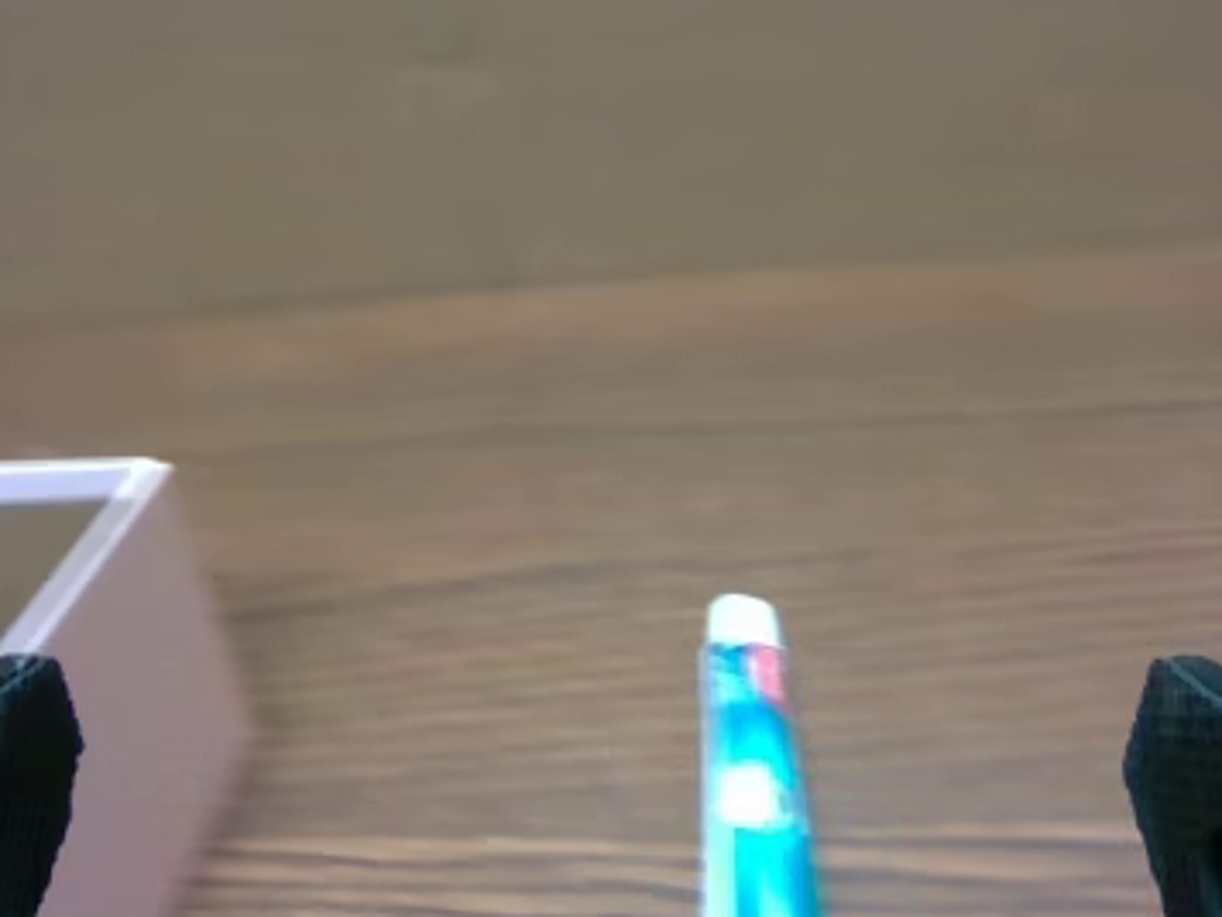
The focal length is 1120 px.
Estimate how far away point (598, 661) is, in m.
0.367
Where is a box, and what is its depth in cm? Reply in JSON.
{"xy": [22, 558], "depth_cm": 32.9}
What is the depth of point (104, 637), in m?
0.269
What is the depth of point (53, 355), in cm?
63.6
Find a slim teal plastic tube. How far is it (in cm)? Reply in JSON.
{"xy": [760, 880], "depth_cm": 26.7}
